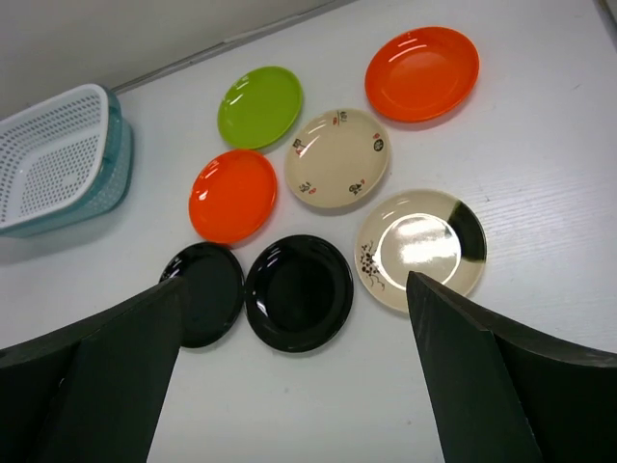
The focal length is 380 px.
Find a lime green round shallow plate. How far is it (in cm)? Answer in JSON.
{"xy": [260, 106], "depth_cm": 61.0}
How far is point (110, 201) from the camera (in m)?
0.64
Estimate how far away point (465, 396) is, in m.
0.10
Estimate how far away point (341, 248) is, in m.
0.49
